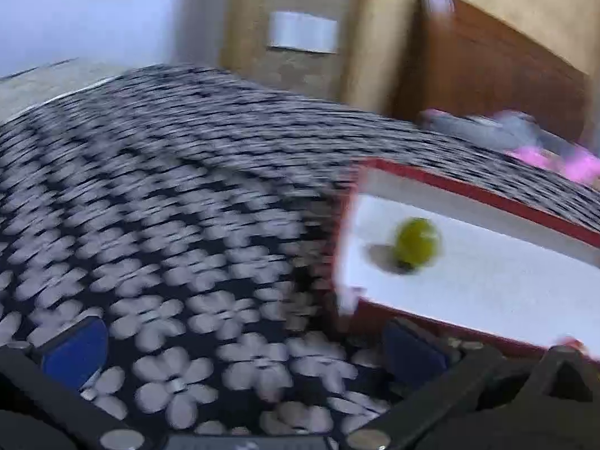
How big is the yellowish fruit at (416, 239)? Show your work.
Actual size ≈ 3.4 cm
Edges: (416, 217), (416, 267)
Size in the image = 267 - 217 = 50 px
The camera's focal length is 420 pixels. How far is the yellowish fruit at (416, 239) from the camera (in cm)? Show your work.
Distance = focal length × actual size / size in the image = 420 × 3.4 / 50 = 28.6 cm
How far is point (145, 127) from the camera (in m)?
0.442
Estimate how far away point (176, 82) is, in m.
0.623
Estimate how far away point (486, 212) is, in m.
0.344
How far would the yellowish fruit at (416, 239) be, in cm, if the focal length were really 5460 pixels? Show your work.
Distance = focal length × actual size / size in the image = 5460 × 3.4 / 50 = 371.3 cm
